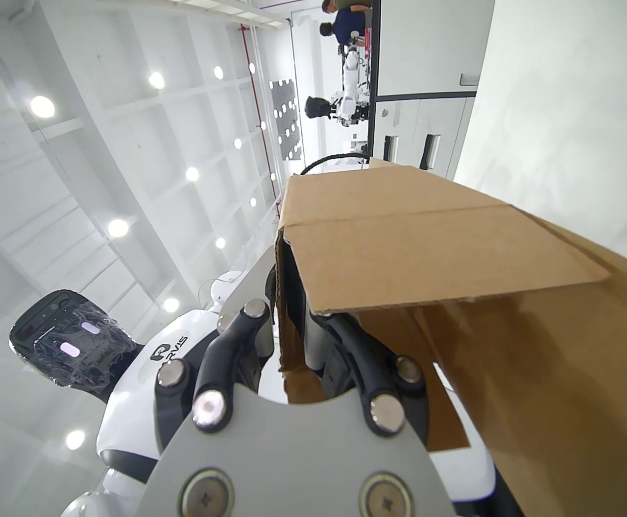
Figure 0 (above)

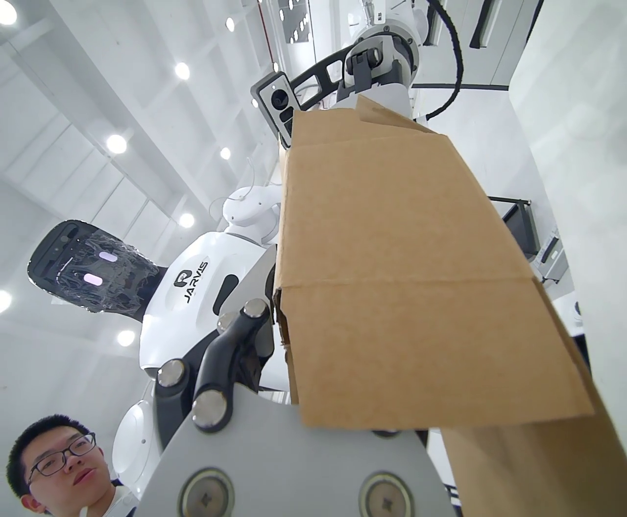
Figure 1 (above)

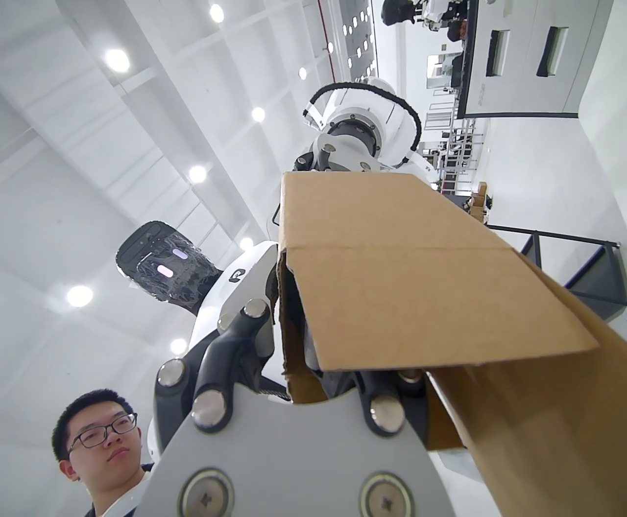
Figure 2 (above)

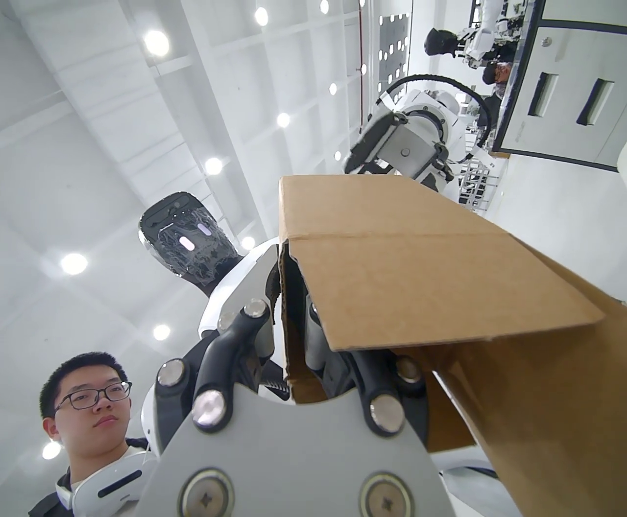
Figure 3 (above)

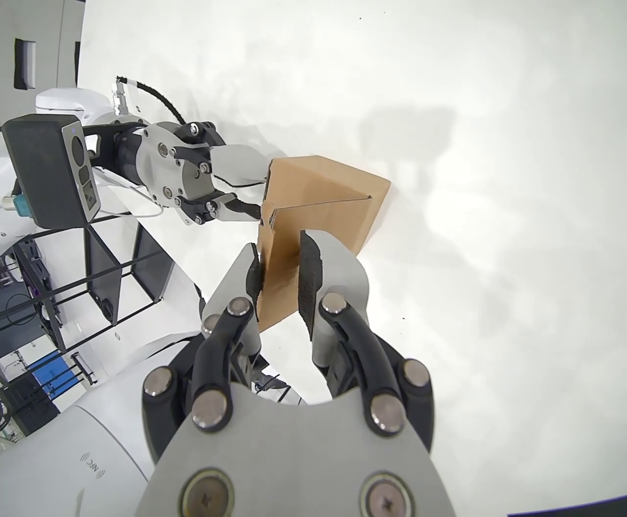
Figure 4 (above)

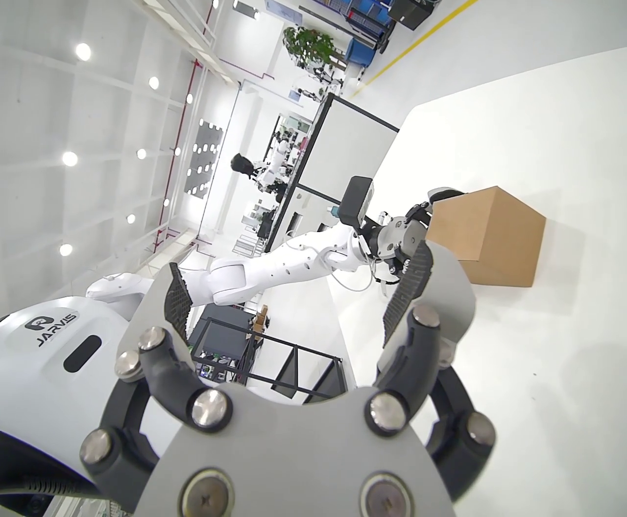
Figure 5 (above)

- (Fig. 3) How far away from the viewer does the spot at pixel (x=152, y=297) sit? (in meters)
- ~3.7 m
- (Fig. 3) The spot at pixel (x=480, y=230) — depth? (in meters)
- ~0.1 m
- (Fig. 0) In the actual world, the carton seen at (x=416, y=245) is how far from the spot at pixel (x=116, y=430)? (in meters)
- ~0.5 m
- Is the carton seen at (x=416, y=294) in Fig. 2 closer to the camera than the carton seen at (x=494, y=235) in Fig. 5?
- Yep
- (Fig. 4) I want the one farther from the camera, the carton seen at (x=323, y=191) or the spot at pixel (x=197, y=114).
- The spot at pixel (x=197, y=114)
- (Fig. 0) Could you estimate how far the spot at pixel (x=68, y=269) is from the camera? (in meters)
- ~2.8 m
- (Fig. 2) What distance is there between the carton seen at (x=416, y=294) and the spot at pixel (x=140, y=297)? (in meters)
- ~4.2 m
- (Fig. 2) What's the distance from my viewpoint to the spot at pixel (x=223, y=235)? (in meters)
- ~4.3 m
